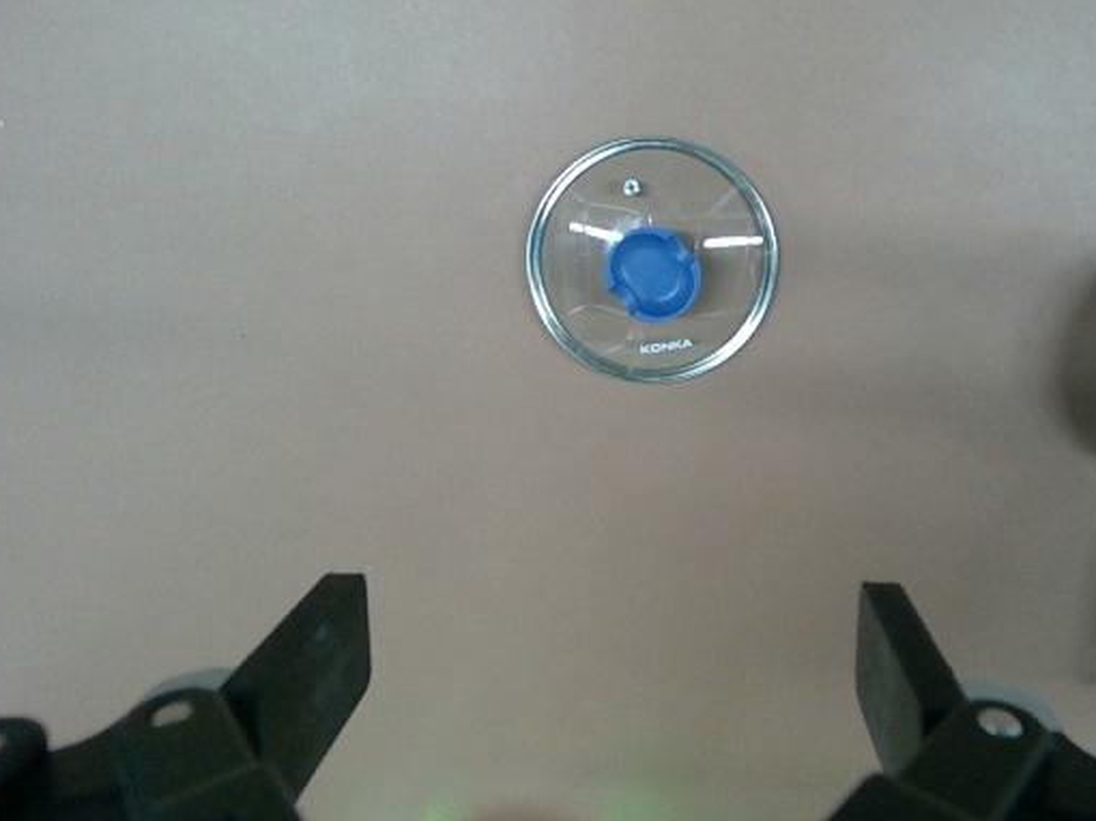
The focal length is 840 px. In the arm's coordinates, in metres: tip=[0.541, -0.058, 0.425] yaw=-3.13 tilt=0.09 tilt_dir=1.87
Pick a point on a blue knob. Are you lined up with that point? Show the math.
Blue knob: at (652, 271)
Where the gripper would land: (635, 314)
Gap right in the image ≈ 0.011 m
Gap up in the image ≈ 0.028 m
Image right, in the arm's axes = (cos(yaw), sin(yaw)) = (cos(-3.13), sin(-3.13)) = (-1.000, -0.012)
Image up, in the arm's axes = (-sin(yaw), cos(yaw)) = (0.012, -1.000)
Move = gap right · image right + gap up · image up = 0.011 · (-1.000, -0.012) + 0.028 · (0.012, -1.000) = (-0.011, -0.028) m
Target = tip + move = (0.541, -0.058) + (-0.011, -0.028) = (0.530, -0.086) m
Length of the move = √((-0.011)² + (-0.028)²) = 0.030 m
Lined up (within 0.02 m)? 0.030 ≥ 0.02, so no
